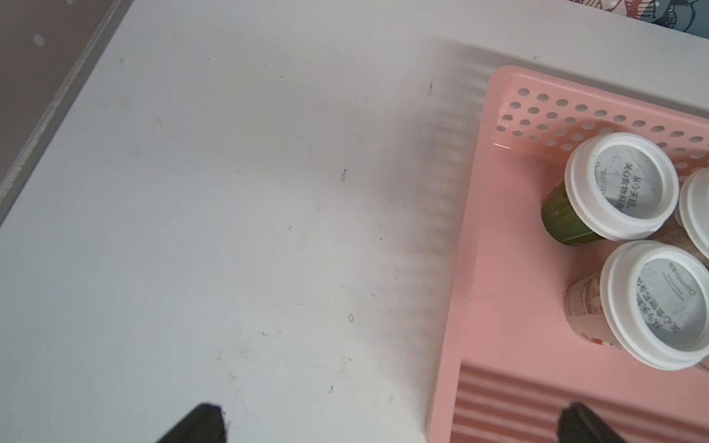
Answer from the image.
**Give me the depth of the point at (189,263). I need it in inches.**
11.8 in

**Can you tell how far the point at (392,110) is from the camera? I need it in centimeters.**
33.3 cm

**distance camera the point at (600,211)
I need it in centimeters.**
22.1 cm

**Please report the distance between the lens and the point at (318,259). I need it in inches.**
11.7 in

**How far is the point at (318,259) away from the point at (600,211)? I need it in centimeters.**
20.4 cm

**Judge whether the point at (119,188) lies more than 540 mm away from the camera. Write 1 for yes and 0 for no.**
0

